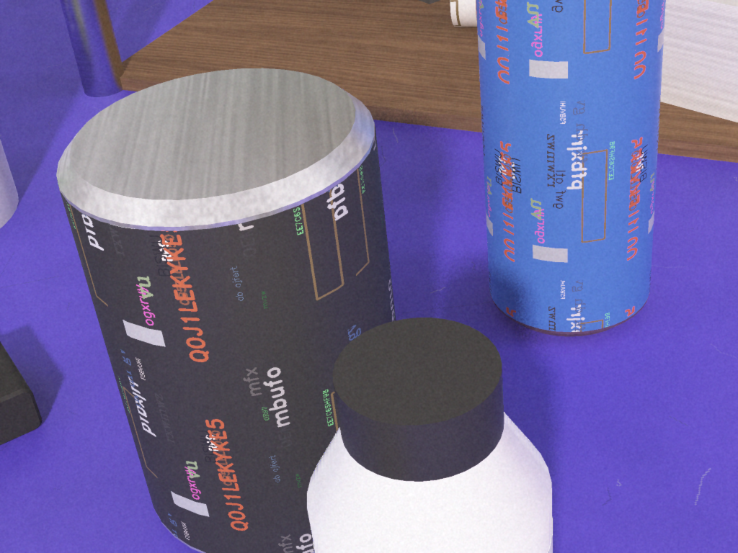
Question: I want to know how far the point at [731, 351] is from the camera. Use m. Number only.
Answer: 0.338

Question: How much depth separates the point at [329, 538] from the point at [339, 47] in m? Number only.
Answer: 0.354

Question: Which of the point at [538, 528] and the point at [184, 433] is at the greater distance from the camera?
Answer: point at [184, 433]

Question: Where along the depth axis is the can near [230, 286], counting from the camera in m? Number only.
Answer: 0.232

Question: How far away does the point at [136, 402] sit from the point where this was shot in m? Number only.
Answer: 0.264

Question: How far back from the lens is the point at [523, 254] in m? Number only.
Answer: 0.336

